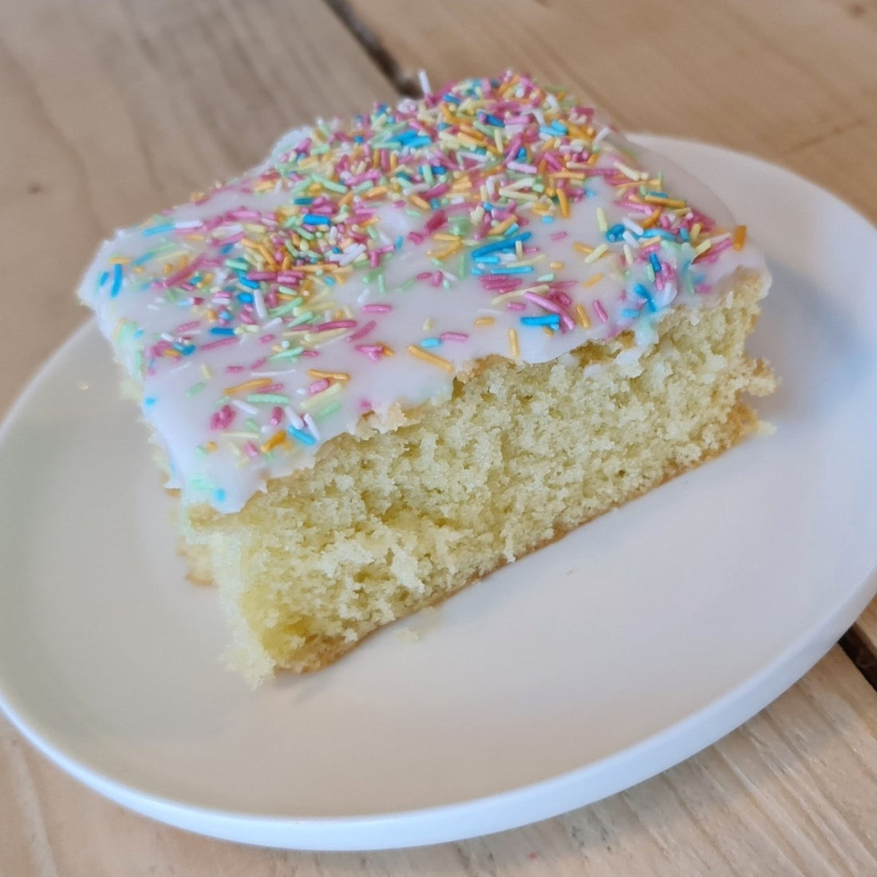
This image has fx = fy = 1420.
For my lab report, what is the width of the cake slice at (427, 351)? 8.0cm
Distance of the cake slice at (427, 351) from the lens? 17.3cm
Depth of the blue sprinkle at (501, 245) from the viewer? 18.2cm
